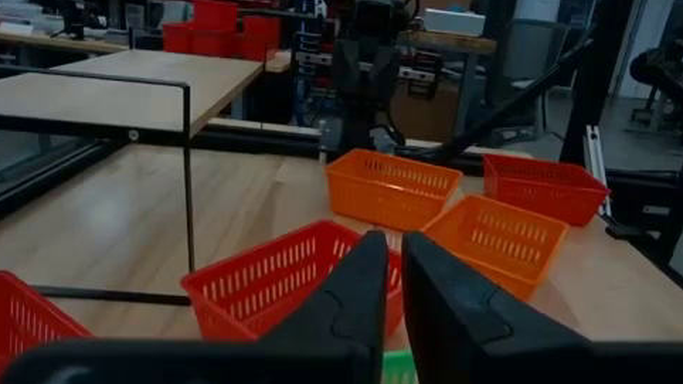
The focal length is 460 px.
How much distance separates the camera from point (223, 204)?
560 millimetres

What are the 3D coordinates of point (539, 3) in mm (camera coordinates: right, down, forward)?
(1626, -1549, 3642)

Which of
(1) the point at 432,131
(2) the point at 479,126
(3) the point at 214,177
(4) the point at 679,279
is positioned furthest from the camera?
(1) the point at 432,131

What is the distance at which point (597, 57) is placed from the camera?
68.6 centimetres

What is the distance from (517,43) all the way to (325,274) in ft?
10.069

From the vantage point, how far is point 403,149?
0.781 meters

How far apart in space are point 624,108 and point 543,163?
384.8 centimetres

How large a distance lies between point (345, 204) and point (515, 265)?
0.206 meters

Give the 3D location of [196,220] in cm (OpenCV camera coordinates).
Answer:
(-16.1, 3.1, 51.9)

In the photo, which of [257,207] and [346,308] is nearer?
[346,308]

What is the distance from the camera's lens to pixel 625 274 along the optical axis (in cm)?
50.8

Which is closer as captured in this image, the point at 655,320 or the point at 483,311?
the point at 483,311

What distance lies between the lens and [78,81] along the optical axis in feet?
1.342

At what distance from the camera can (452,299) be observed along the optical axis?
7.2 centimetres

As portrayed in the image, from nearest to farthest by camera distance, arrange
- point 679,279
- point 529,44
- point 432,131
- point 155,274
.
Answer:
point 155,274 < point 679,279 < point 432,131 < point 529,44

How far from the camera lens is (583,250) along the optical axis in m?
0.549

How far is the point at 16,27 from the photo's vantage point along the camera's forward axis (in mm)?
2592

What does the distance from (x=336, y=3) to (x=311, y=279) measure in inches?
14.85

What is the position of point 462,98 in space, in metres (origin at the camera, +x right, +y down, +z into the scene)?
(0.625, -0.482, 2.325)

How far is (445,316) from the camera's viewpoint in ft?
0.241

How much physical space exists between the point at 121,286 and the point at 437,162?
0.523 meters

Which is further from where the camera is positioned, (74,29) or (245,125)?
(74,29)

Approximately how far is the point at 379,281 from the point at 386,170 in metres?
0.556
